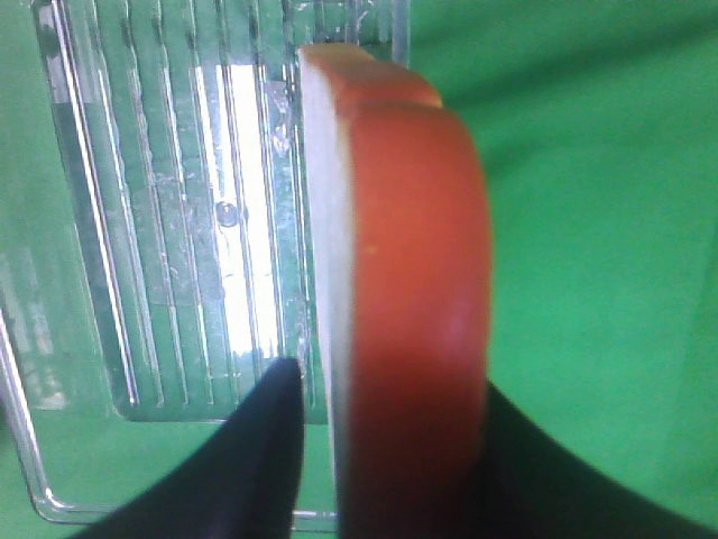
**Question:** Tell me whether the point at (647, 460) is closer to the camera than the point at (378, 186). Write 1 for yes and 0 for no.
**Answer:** 0

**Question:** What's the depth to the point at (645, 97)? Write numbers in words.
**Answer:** One hundred ninety-two millimetres.

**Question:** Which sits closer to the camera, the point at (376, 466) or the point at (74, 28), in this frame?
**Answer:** The point at (376, 466).

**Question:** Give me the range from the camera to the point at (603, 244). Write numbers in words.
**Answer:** Two hundred ten millimetres.

